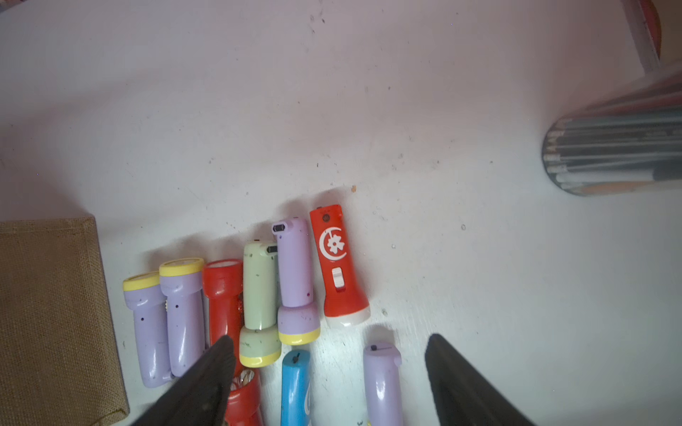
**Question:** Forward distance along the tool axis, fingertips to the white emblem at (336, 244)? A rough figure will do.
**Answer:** 15 cm

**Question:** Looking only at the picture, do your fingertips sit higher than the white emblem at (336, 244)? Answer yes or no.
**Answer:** no

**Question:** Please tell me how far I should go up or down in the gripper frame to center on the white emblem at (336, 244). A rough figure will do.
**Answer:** 5 cm down

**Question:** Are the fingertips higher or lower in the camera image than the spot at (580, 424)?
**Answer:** higher

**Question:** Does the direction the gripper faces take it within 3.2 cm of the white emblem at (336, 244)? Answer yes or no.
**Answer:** no

